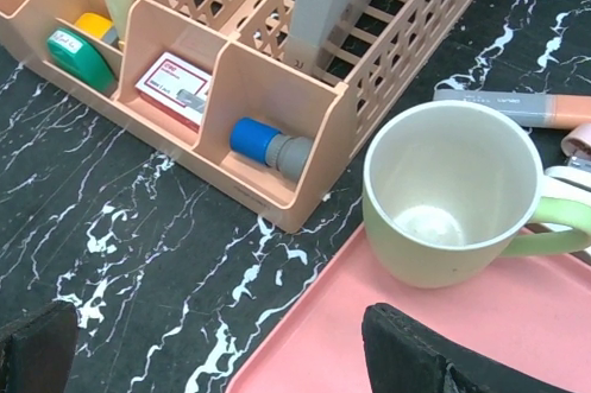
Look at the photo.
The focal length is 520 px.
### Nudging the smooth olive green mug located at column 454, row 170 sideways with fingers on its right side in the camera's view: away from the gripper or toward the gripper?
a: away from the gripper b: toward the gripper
b

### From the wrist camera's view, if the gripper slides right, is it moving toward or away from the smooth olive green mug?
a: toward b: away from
a

